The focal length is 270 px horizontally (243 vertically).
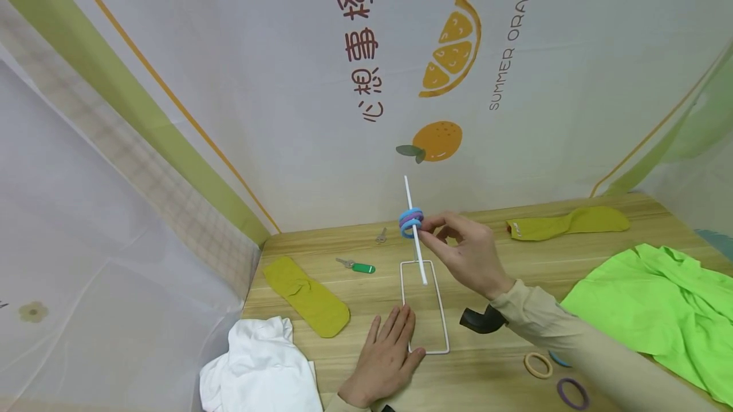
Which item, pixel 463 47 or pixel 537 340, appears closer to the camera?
pixel 537 340

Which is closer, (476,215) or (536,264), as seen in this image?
(536,264)

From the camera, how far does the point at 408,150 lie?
20.39 inches

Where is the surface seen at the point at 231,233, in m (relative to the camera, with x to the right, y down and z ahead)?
(-0.325, 0.072, 0.638)

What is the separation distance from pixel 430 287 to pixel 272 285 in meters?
0.363

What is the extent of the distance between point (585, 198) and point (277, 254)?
0.803 metres

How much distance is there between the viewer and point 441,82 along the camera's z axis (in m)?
0.416

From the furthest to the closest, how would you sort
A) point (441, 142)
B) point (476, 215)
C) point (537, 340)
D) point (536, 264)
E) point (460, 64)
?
point (476, 215)
point (536, 264)
point (441, 142)
point (460, 64)
point (537, 340)

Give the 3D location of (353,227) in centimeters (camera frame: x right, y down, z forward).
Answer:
(-4.0, 6.7, 75.1)

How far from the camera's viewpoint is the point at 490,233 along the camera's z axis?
0.324 m

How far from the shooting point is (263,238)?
2.423 ft

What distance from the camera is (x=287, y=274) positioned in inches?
25.50

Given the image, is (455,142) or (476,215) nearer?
(455,142)

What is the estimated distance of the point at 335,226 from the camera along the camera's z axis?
753 millimetres

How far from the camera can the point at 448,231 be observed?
393 mm

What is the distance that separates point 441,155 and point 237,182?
411 millimetres

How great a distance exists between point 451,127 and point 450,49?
0.478 ft

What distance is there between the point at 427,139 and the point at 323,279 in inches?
16.40

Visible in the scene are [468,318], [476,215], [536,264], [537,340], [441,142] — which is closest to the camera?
[537,340]

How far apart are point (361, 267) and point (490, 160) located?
40.3 centimetres

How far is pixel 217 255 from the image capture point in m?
0.550

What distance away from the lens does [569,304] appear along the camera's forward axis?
0.491 metres

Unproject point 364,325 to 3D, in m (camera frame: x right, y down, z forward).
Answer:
(-0.006, 0.265, 0.534)
